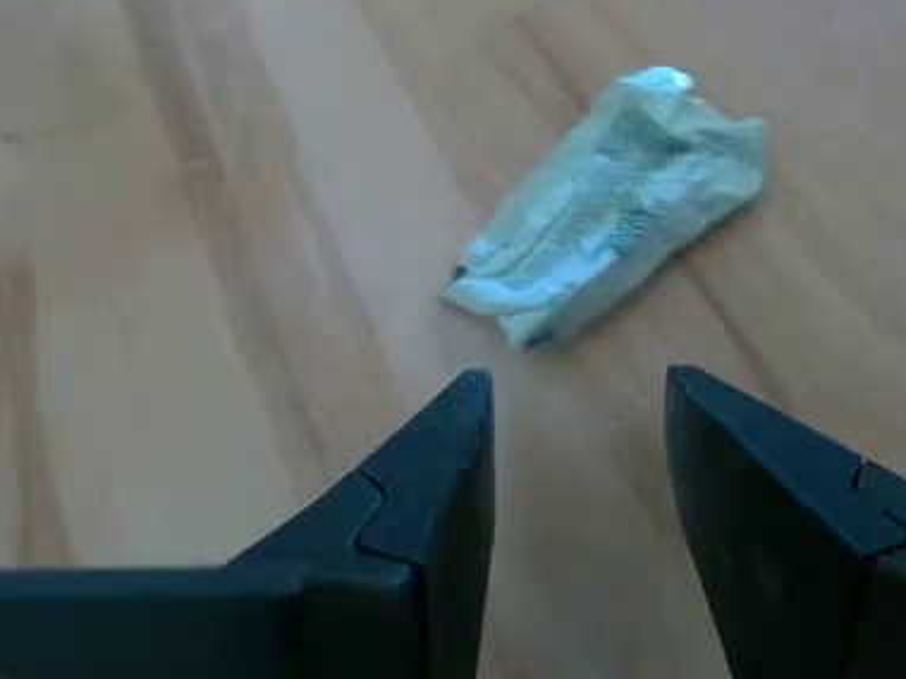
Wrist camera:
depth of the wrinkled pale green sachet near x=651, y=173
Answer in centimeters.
13.0
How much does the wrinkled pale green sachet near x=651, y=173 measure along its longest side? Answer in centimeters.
5.4
